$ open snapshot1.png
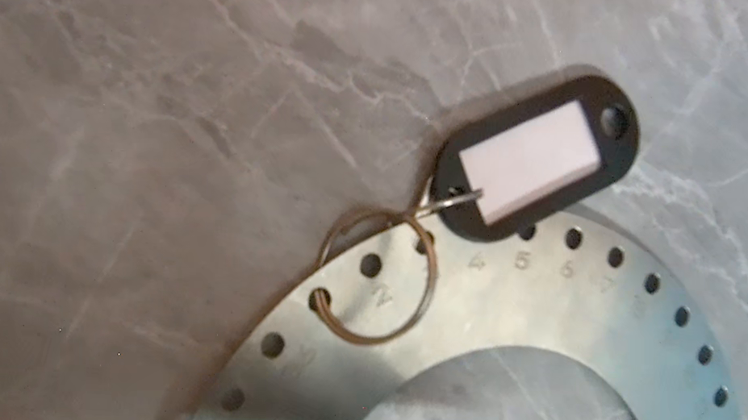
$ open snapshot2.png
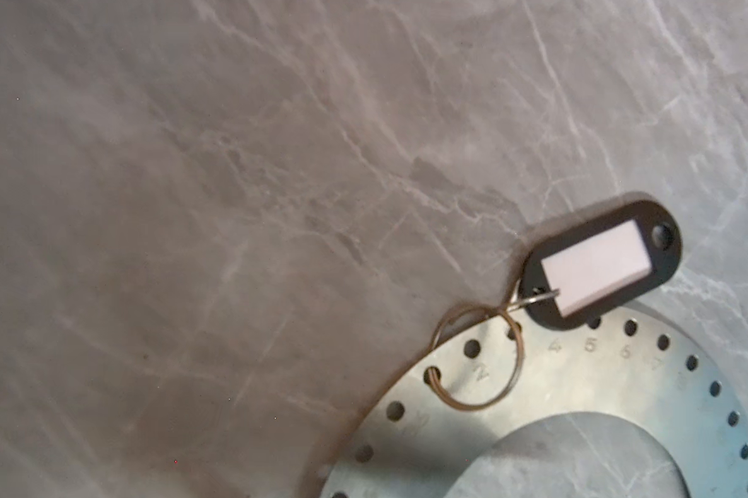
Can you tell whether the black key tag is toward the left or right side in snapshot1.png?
Right
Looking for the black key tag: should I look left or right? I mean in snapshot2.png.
Right
